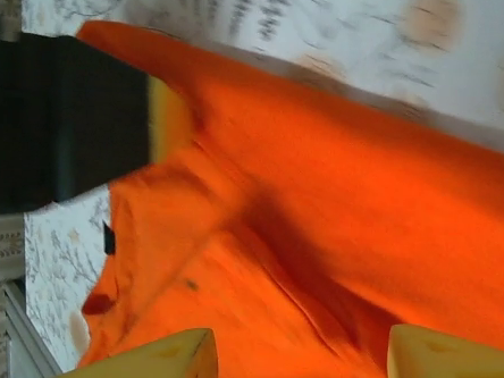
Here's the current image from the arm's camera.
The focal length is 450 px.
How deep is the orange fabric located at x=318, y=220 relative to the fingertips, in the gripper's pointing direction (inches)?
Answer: 2.8 in
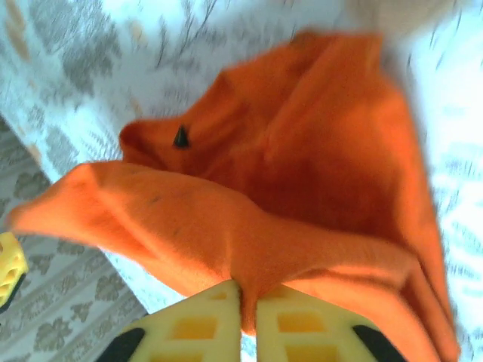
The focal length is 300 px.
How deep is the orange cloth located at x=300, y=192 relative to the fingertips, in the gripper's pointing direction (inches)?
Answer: 2.7 in
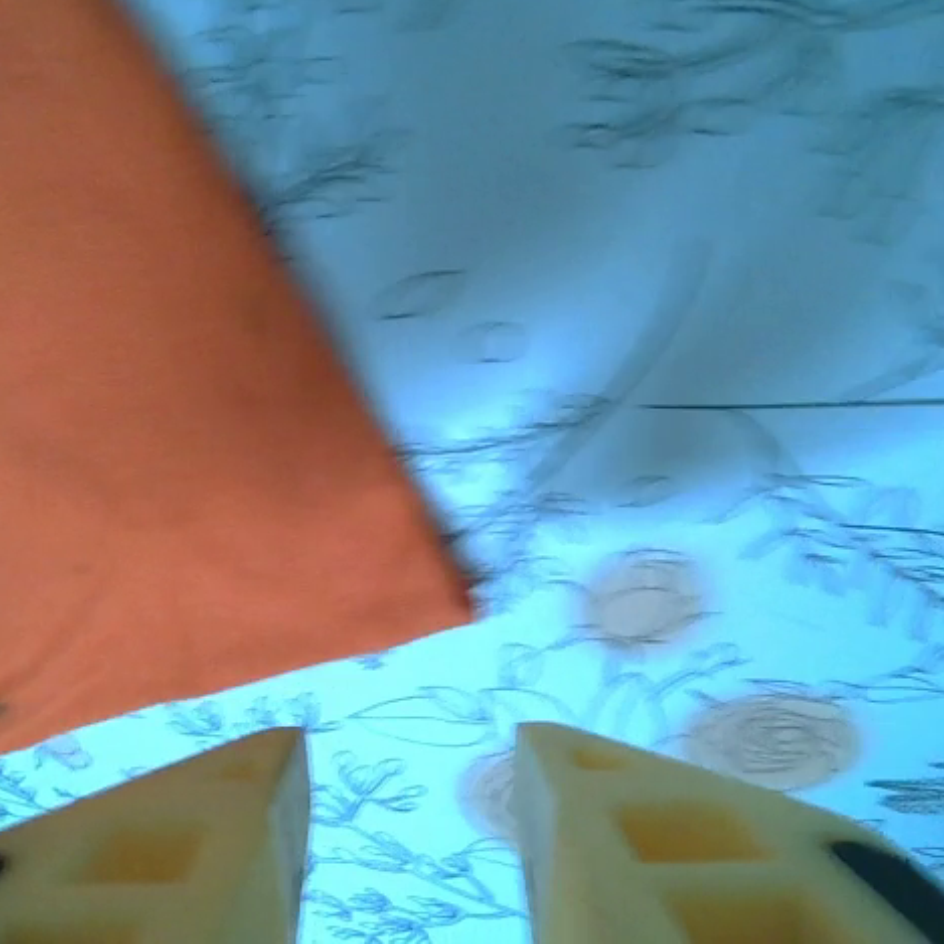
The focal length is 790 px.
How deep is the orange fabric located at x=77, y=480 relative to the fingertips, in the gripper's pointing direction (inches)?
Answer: 1.7 in
